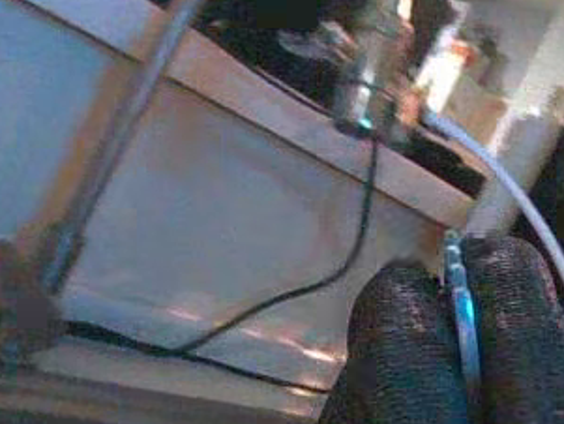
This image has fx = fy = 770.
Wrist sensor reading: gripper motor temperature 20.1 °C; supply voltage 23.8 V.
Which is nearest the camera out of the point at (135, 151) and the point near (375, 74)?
The point near (375, 74)
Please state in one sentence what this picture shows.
The picture shows a close, tilted view of two black, textured gripper fingers with a thin, shiny object between them, in front of a pale surface crossed by a dark cable.
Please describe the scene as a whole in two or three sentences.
Two dark, ribbed fingers occupy the lower right, with a slender, shiny object between them. Behind them is a pale, whitish surface with a thin dark cable running across it and a grey rod on the left. Shiny, metallic-looking items and a pale curved tube or cable appear towards the upper right, and the image is somewhat blurry.
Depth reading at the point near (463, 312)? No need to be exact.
3 inches
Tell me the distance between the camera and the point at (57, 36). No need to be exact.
18 inches
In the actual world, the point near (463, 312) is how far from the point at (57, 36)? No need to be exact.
17 inches
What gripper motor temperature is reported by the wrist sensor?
20.1 °C
